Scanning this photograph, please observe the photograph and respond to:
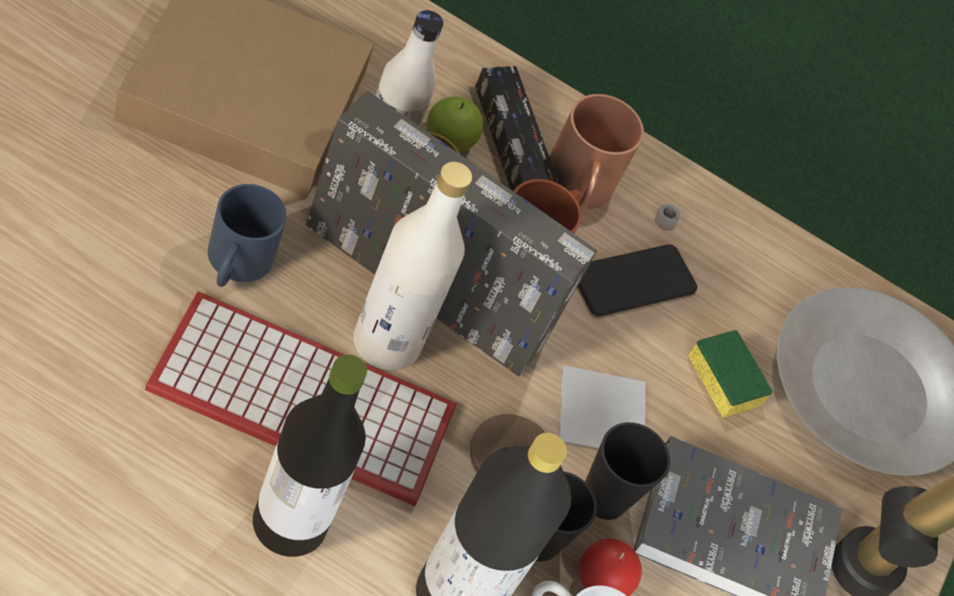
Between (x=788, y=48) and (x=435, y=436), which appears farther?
(x=788, y=48)

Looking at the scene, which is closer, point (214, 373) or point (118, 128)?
point (214, 373)

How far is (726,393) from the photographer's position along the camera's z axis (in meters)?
1.84

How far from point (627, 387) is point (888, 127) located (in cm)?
145.5

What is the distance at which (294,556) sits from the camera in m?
1.63

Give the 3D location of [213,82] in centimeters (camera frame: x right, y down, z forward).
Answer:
(-29.8, -24.4, 186.3)

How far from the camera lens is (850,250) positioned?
290.1 centimetres

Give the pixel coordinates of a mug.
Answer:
(248, 220)

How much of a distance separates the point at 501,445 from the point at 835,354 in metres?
0.45

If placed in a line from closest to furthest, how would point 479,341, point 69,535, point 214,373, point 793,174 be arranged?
1. point 69,535
2. point 214,373
3. point 479,341
4. point 793,174

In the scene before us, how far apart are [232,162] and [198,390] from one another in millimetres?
305

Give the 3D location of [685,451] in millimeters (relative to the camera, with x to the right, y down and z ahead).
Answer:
(226, 166, 1788)

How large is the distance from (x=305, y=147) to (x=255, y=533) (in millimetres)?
456

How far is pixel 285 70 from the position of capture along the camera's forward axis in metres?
1.90

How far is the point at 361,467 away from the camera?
168.6 cm

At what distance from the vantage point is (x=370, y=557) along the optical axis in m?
1.65

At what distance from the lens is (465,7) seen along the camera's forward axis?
2.98 metres

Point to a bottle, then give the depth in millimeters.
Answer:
(501,522), 1441 millimeters

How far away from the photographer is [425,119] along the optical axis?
6.515 ft
